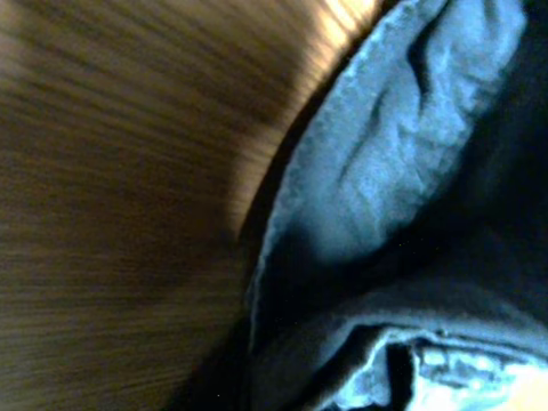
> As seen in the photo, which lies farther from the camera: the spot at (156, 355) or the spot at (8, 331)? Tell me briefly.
It's the spot at (156, 355).
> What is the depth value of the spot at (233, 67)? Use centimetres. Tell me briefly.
Estimated at 6.1 centimetres.
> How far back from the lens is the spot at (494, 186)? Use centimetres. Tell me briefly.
It's 17.7 centimetres away.
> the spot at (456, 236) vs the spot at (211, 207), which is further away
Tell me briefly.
The spot at (456, 236), it's more distant.
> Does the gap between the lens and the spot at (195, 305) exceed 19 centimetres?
no
